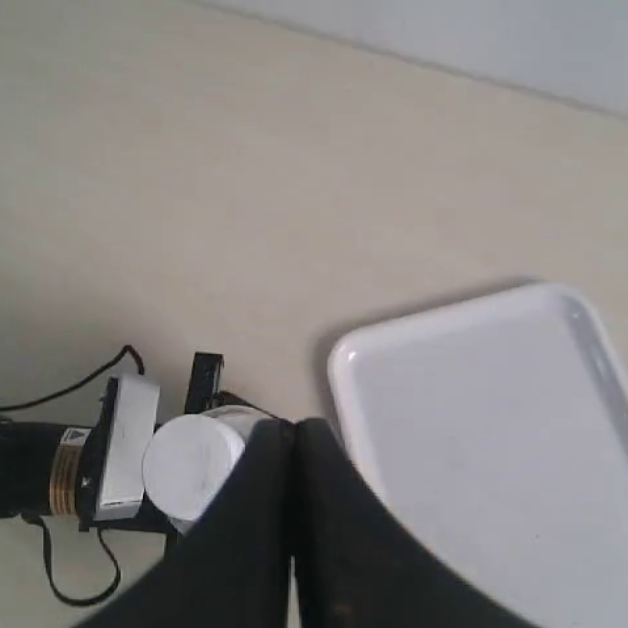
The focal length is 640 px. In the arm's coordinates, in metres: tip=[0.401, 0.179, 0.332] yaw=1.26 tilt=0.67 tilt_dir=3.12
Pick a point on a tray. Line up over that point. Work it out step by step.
Tray: at (497, 445)
Where the gripper would land: (388, 476)
Gap right in the image ≈ 0.076 m
Gap up in the image ≈ 0.022 m
Image right, in the arm's axes = (cos(yaw), sin(yaw)) = (cos(1.26), sin(1.26)) = (0.306, 0.952)
Image up, in the arm's axes = (-sin(yaw), cos(yaw)) = (-0.952, 0.306)
Move = gap right × image right + gap up × image up = 0.076 × (0.306, 0.952) + 0.022 × (-0.952, 0.306) = (0.002, 0.079) m
New position = tip + move = (0.401, 0.179) + (0.002, 0.079) = (0.403, 0.258) m
Distance to move = √(0.002² + 0.079²) = 0.079 m
Lined up before the move (within 0.02 m)? 0.079 ≥ 0.02, so no
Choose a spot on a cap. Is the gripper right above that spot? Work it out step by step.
Cap: at (193, 467)
Where the gripper would land: (388, 476)
Gap right in the image ≈ -0.071 m
Gap up in the image ≈ 0.002 m
Image right, in the arm's axes = (cos(yaw), sin(yaw)) = (cos(1.26), sin(1.26)) = (0.306, 0.952)
Image up, in the arm's axes = (-sin(yaw), cos(yaw)) = (-0.952, 0.306)
Move = gap right × image right + gap up × image up = -0.071 × (0.306, 0.952) + 0.002 × (-0.952, 0.306) = (-0.024, -0.067) m
New position = tip + move = (0.401, 0.179) + (-0.024, -0.067) = (0.377, 0.112) m
Distance to move = √((-0.024)² + (-0.067)²) = 0.071 m
Lined up (within 0.02 m)? 0.071 ≥ 0.02, so no
